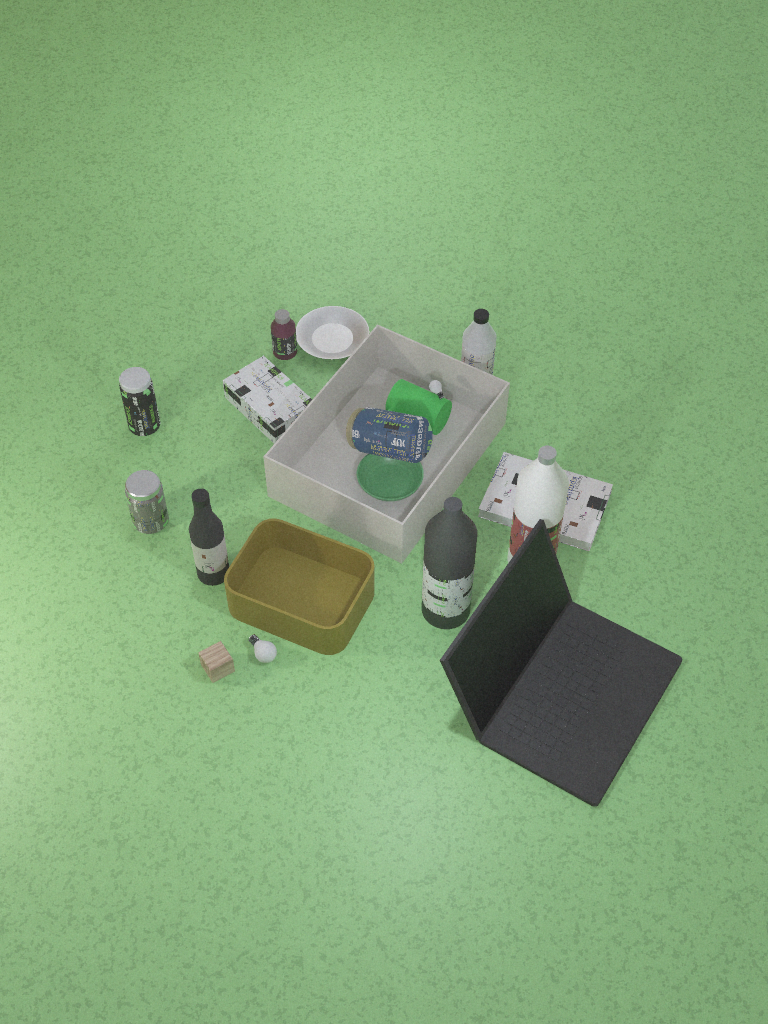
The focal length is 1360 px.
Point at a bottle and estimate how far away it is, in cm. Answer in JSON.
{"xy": [539, 499], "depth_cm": 231.1}
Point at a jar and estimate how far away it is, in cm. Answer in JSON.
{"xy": [389, 434], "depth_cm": 253.3}
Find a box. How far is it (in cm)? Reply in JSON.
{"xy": [266, 397], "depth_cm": 269.4}
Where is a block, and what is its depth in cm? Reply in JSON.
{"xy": [216, 661], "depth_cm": 234.1}
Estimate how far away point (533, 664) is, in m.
2.375
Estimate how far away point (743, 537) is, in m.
2.555
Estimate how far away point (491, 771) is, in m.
2.265
